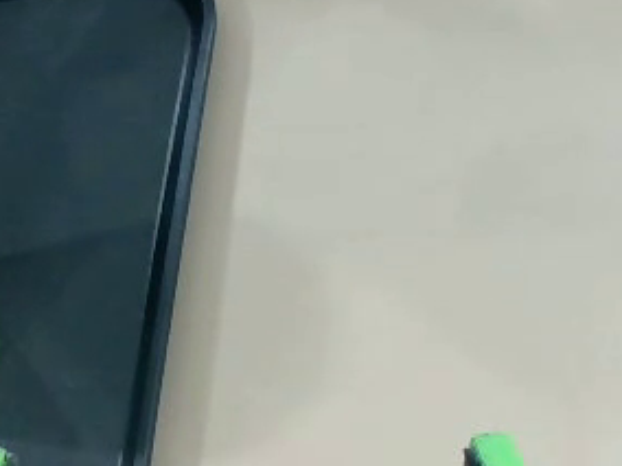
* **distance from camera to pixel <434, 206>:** 28.1 centimetres
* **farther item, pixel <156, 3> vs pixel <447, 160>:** Pixel <156, 3>
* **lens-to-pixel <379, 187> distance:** 28.7 centimetres
